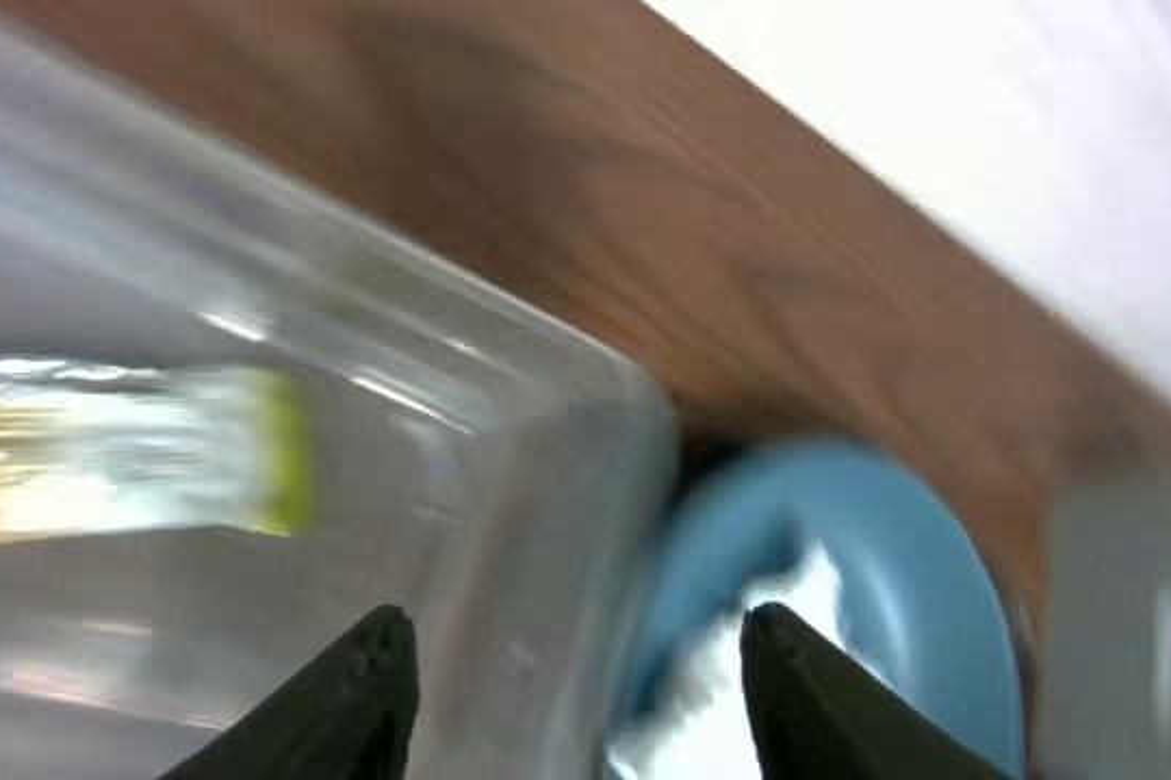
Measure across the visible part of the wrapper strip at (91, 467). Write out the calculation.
Physical span ~ 5.0 cm
Opposite edges: (86, 363), (95, 532)
Apparent span = sqrt((95 - 86)**2 + (532 - 363)**2) = 169 px
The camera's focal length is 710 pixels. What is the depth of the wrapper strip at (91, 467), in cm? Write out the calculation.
Depth = focal length * physical span / apparent span = 710 * 5.0 / 169 = 21.0 cm
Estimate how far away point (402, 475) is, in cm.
24.1
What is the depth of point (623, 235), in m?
0.303
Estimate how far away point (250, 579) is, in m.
0.214
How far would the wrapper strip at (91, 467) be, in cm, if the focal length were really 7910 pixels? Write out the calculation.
Depth = focal length * physical span / apparent span = 7910 * 5.0 / 169 = 234.0 cm
